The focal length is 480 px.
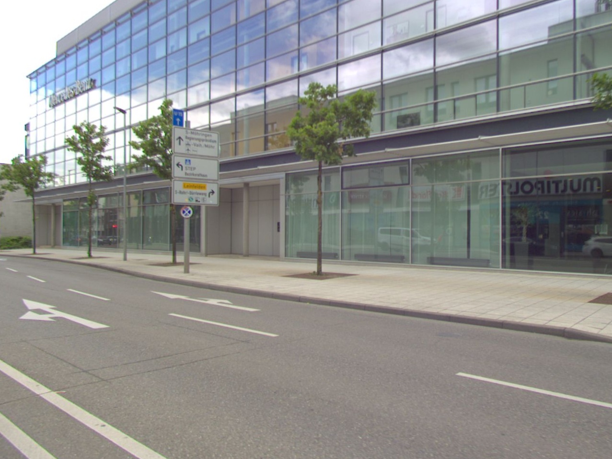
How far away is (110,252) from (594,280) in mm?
32524

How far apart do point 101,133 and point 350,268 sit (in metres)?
19.4

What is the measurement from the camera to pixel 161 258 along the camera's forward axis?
103 feet

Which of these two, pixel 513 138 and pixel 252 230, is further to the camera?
pixel 252 230

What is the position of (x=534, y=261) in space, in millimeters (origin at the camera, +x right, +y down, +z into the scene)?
(7359, 1014, 14964)

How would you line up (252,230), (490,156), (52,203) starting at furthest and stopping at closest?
(52,203) → (252,230) → (490,156)

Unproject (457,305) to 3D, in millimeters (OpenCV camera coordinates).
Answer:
(3185, 1564, 9869)

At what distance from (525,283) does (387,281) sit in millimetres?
4058

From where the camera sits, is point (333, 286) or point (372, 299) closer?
point (372, 299)

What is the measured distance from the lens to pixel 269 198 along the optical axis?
2692cm

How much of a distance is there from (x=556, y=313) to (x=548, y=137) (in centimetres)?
711

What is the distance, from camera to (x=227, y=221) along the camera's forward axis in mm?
29347

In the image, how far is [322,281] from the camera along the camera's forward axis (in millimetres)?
15284

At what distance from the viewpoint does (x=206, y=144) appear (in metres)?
18.6

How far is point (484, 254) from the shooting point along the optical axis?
16.6 meters

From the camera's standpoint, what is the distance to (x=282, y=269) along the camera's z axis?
20.1m

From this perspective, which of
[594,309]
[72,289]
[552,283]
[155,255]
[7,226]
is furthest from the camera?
[7,226]

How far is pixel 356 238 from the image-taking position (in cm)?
2075

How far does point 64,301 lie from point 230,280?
555 cm

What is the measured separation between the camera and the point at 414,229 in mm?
18399

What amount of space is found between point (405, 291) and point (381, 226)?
7257 mm

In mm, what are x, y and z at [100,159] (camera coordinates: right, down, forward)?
(-12590, -4218, 30301)
